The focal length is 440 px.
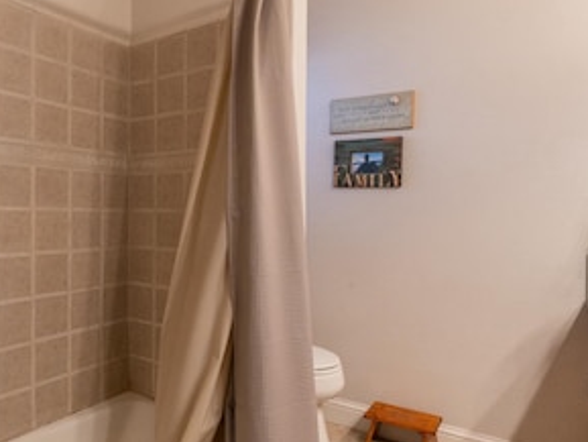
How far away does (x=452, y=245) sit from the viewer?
203cm

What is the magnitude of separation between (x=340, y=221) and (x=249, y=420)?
1211 millimetres

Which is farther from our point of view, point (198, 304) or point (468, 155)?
point (468, 155)

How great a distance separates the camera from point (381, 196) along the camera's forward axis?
212 cm

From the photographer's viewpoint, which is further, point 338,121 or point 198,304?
point 338,121

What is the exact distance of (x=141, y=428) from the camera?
1525mm

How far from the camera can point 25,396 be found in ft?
4.12

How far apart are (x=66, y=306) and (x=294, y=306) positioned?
81 cm

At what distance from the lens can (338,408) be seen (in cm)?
222

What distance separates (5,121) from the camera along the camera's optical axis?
45.5 inches

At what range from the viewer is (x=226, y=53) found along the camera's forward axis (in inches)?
47.2

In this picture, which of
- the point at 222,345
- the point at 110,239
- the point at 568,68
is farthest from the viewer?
the point at 568,68

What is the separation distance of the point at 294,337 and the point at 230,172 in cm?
47

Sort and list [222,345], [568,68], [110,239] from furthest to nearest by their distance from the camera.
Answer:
[568,68] → [110,239] → [222,345]

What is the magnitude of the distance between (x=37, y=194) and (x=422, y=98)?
1.62 meters

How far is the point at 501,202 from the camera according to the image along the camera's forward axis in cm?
196

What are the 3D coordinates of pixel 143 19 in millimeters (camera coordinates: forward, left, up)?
(1559, 597, 782)

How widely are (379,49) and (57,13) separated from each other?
1.39m

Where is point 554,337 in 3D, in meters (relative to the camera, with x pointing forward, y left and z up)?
(1.93, -0.93, -0.43)

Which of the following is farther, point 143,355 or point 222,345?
point 143,355

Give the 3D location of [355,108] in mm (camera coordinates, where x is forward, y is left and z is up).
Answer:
(2128, -239, 534)

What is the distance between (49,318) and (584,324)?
1.92 metres

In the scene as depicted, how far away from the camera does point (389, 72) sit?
6.81 ft
